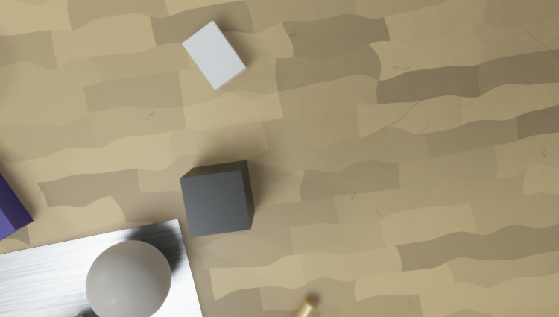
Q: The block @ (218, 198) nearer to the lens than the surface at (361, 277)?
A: Yes
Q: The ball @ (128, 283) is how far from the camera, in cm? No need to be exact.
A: Approx. 21 centimeters
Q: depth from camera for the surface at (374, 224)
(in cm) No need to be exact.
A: Approx. 24 centimeters
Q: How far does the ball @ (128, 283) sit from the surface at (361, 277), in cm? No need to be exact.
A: Approx. 13 centimeters
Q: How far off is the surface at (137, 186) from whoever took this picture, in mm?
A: Approx. 241 millimeters
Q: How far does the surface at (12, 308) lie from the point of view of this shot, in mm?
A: Approx. 253 millimeters
